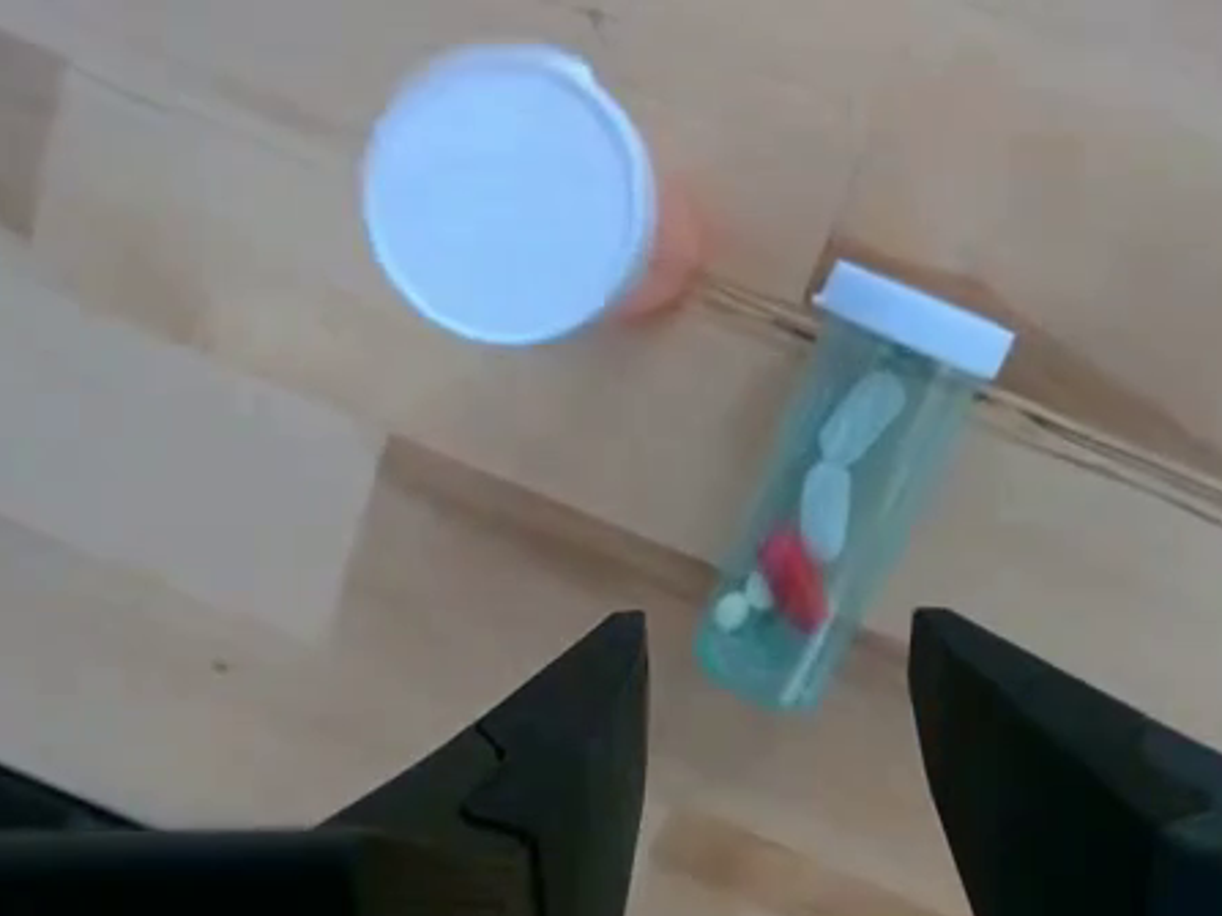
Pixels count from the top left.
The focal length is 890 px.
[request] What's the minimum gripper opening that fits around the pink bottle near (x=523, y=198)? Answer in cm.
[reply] 2.6 cm
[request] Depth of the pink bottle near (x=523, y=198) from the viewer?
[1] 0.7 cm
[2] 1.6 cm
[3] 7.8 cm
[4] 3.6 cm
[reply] [3]
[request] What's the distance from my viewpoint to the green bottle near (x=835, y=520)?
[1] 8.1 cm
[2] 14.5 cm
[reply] [2]
